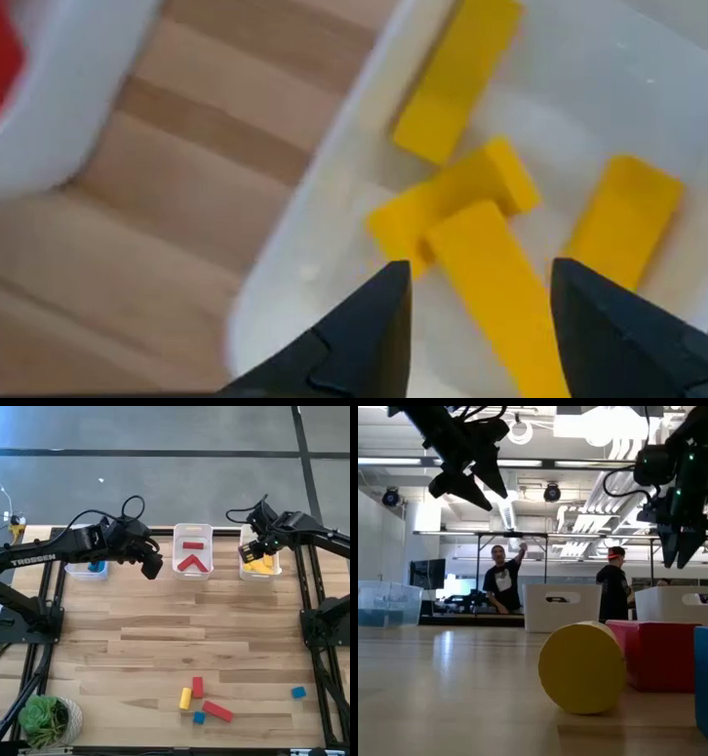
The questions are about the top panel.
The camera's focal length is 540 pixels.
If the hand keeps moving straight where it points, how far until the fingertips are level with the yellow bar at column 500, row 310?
87 millimetres
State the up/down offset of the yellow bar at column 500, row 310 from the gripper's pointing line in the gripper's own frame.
Down: 64 millimetres
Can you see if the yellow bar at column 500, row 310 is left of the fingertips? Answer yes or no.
No
